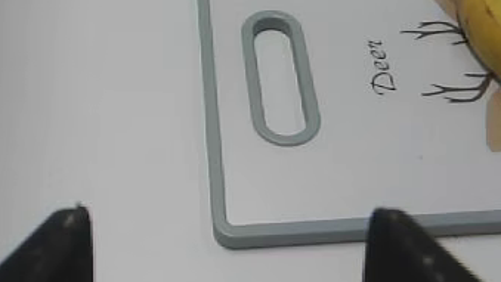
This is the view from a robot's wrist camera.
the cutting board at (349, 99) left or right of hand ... right
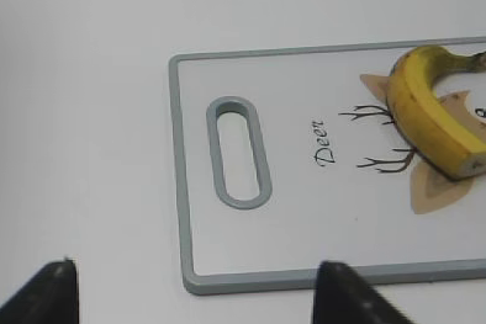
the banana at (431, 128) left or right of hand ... right
